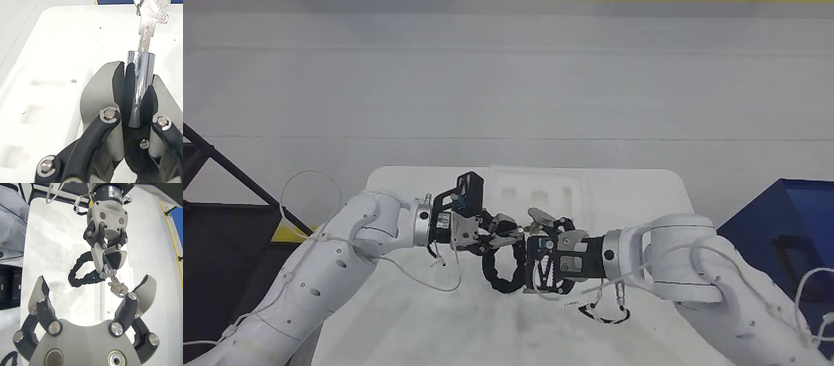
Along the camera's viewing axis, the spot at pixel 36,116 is 16.8 inches out.
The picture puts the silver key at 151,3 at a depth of 3.9 inches.
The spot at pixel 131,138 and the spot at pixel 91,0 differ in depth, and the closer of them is the spot at pixel 131,138.
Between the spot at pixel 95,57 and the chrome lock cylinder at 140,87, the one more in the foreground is the chrome lock cylinder at 140,87.
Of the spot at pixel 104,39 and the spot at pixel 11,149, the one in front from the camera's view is the spot at pixel 11,149.
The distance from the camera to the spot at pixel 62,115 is 16.1 inches.
